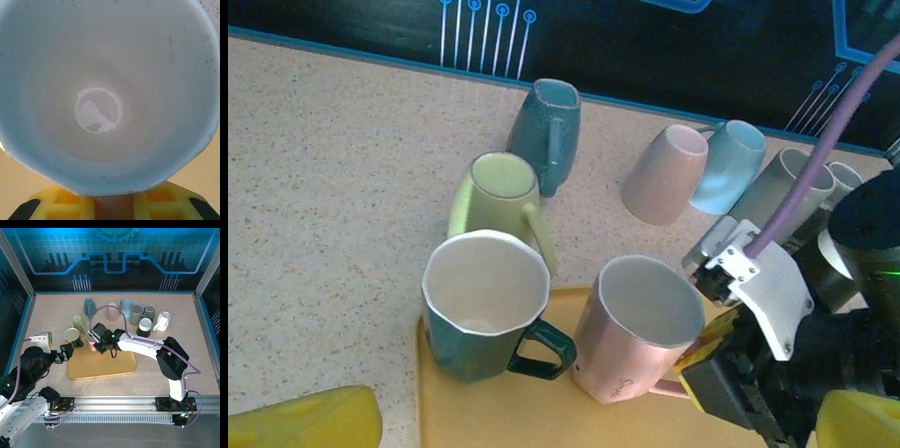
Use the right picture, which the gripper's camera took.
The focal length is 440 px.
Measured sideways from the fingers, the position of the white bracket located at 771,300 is 3.8 in right.
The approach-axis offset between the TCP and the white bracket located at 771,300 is 5.5 in.
